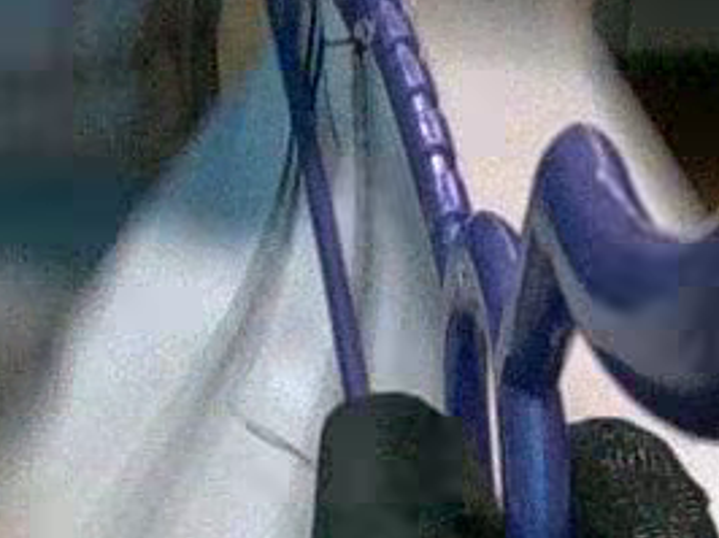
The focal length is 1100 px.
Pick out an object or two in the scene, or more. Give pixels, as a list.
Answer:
- dark blue hanger (447, 185)

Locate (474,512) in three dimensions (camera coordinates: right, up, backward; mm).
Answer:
(8, -16, -73)

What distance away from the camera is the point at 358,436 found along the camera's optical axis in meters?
0.083

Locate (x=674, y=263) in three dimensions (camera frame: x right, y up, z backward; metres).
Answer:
(0.018, 0.000, -0.061)

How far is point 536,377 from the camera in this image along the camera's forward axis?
7.7cm

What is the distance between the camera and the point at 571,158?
0.071m

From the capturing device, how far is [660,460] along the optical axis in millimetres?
78

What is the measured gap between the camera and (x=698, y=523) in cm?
7.2

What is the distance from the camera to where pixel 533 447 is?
76 millimetres

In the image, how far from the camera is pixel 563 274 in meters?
0.065

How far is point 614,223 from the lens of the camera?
6.4cm

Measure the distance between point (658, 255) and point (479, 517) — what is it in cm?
2.2
